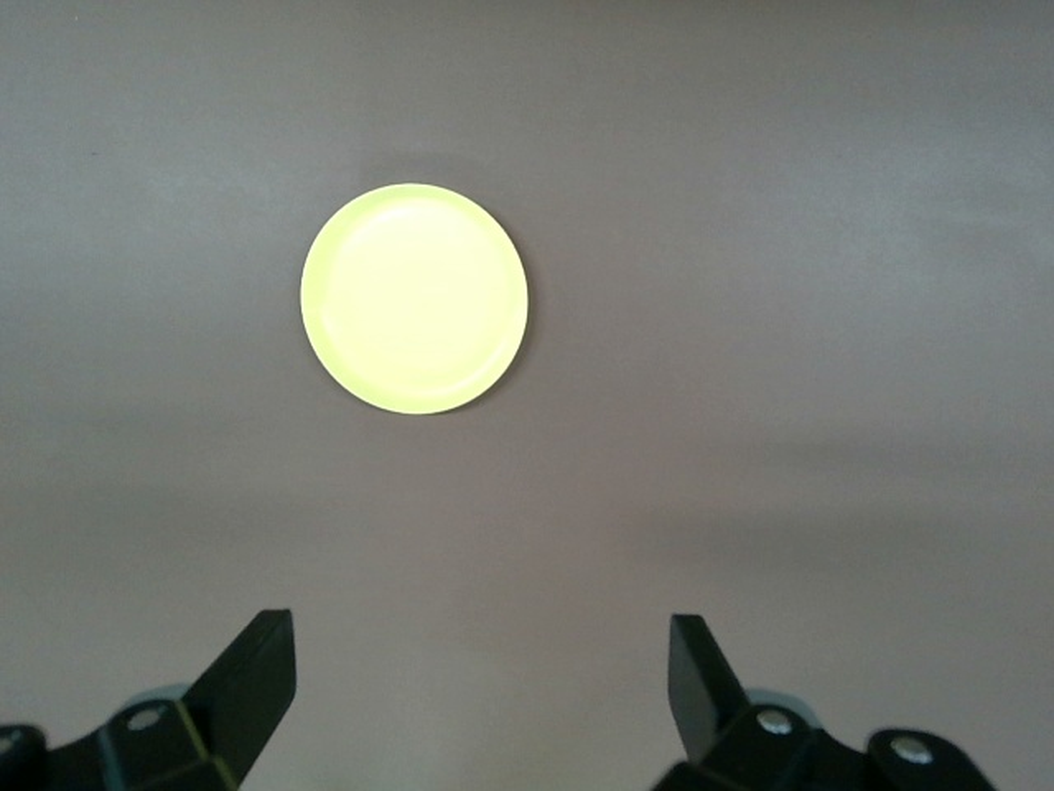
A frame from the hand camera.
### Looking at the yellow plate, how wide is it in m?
I'd say 0.185 metres.

